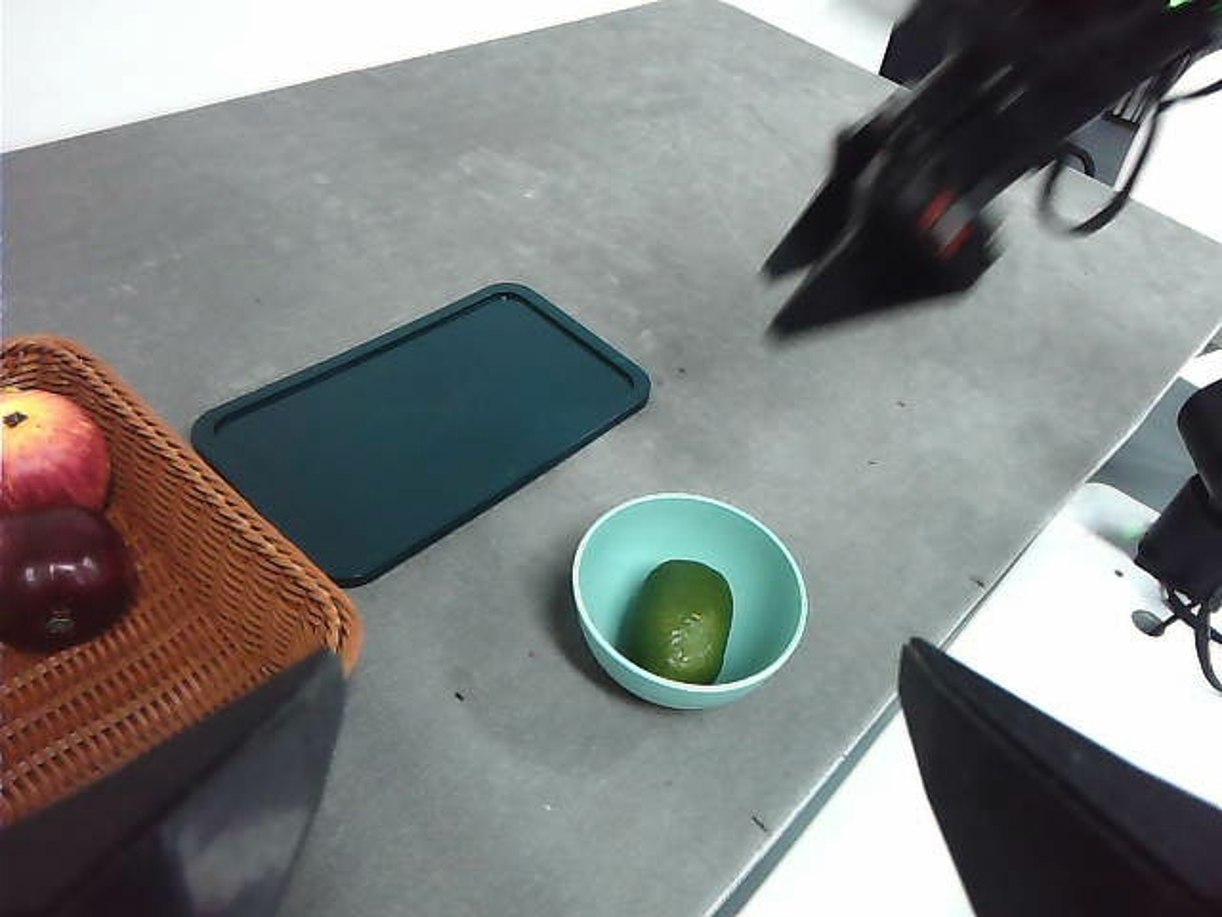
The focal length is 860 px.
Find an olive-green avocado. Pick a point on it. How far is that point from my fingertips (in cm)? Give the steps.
Where the fingertips would meet: at (632, 668), depth ~ 12.3 cm
Olive-green avocado: at (684, 619), depth ~ 42.9 cm
Forward = object depth - fingertip depth = 42.9 - 12.3 = 30.6 cm
Right of the fingertips ~ 2.8 cm
Down from the fingertips ~ 5.0 cm
Total distance = sqrt(forward**2 + right**2 + down**2) = sqrt(30.6**2 + 2.8**2 + 5.0**2) = 31.1 cm
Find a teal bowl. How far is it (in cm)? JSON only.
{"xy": [741, 551], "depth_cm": 47.7}
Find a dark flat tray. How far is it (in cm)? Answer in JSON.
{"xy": [422, 419], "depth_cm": 55.6}
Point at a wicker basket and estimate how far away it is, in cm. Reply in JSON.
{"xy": [172, 633], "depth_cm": 42.6}
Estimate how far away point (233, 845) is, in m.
0.094
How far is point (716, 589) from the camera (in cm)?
45.2
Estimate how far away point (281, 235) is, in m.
0.672
